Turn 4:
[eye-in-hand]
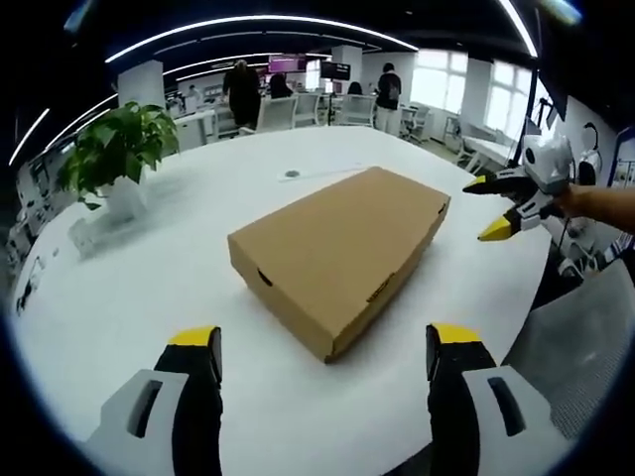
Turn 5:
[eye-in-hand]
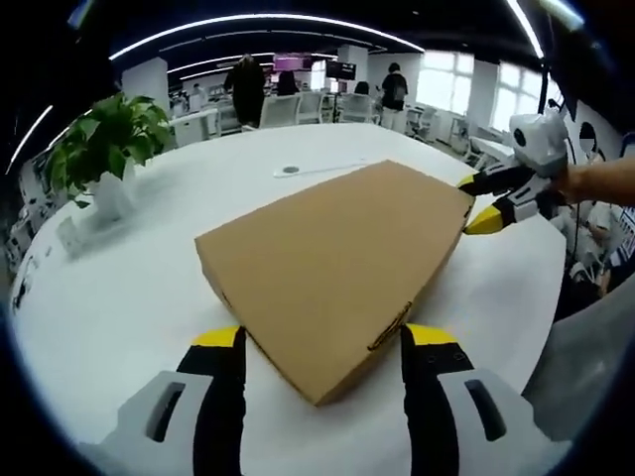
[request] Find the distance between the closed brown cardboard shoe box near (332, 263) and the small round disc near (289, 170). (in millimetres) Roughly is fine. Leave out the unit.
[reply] 408
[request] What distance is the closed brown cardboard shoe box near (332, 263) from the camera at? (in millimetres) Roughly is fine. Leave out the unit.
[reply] 134
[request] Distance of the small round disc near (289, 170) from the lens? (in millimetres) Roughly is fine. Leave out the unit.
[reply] 489
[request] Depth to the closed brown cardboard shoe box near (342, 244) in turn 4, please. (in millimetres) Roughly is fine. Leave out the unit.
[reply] 205
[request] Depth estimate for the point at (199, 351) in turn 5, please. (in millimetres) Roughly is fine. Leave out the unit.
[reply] 76
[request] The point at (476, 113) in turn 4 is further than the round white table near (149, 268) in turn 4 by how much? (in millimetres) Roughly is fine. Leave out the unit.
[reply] 2896
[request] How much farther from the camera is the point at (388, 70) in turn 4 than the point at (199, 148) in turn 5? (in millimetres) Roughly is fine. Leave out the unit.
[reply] 1941
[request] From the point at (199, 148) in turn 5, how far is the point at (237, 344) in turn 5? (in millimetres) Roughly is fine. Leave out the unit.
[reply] 894
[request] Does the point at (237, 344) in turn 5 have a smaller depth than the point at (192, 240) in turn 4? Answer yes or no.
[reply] Yes
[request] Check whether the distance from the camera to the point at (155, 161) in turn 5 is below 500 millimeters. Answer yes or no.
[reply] No
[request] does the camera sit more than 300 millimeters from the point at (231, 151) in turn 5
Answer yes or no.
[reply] Yes
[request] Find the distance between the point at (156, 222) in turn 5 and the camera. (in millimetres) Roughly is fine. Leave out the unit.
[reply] 319
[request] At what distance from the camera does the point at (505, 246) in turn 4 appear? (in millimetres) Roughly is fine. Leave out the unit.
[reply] 350
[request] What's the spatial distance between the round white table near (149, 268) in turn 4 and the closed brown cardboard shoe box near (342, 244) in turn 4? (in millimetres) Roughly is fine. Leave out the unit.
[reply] 339
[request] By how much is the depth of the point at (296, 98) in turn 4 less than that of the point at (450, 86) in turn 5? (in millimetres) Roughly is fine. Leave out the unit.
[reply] 1586
